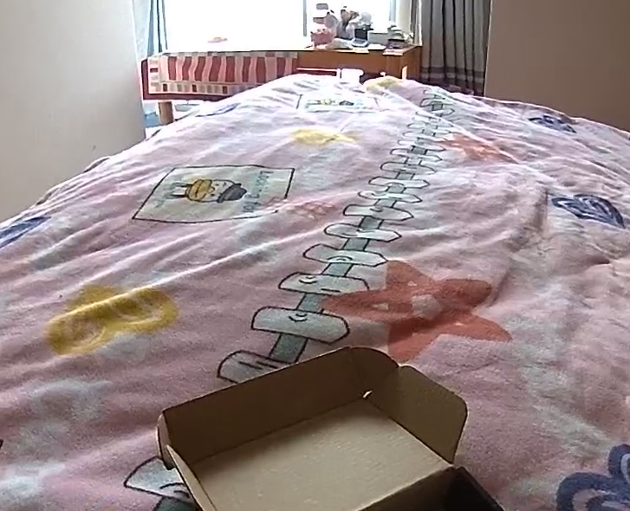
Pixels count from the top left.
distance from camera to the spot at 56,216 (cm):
66.4
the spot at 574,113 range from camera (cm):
182.3
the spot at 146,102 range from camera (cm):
243.5
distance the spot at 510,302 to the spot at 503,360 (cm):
10.7
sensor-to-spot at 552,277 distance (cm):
57.6
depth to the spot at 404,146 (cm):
92.2
